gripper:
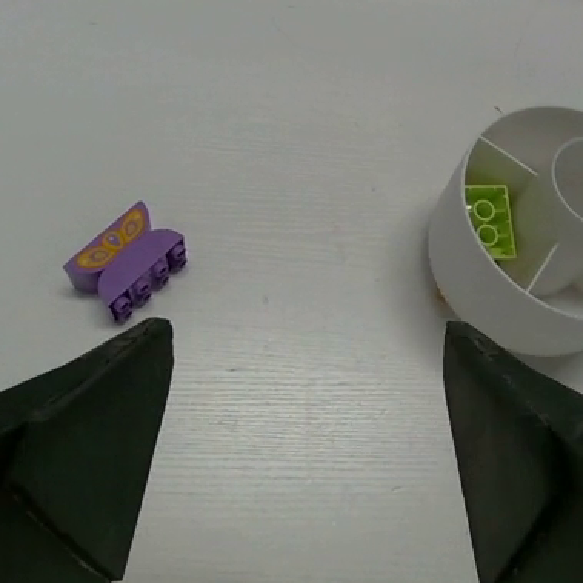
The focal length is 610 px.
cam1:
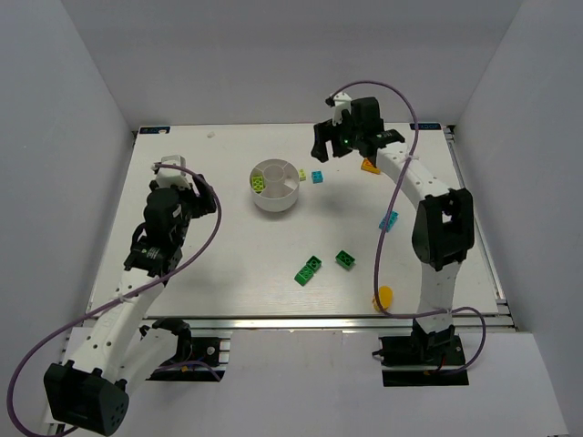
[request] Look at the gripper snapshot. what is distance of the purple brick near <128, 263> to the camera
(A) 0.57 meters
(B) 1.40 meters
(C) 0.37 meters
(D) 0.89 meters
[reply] (C)
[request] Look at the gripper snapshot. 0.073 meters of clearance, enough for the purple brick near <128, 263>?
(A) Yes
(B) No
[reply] (A)
